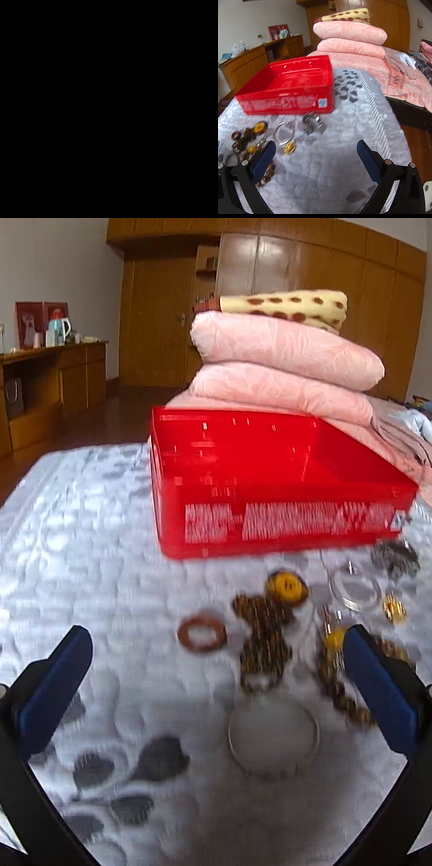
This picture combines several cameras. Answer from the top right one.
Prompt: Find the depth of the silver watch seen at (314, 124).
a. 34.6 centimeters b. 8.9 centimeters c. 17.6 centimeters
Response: c.

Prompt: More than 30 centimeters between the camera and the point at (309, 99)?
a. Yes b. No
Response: b.

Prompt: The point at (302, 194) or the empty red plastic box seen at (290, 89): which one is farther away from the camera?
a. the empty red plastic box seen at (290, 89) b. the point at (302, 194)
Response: a.

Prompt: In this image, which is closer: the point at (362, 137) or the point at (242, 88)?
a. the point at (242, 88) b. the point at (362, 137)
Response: b.

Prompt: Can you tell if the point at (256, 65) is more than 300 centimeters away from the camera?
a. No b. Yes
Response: a.

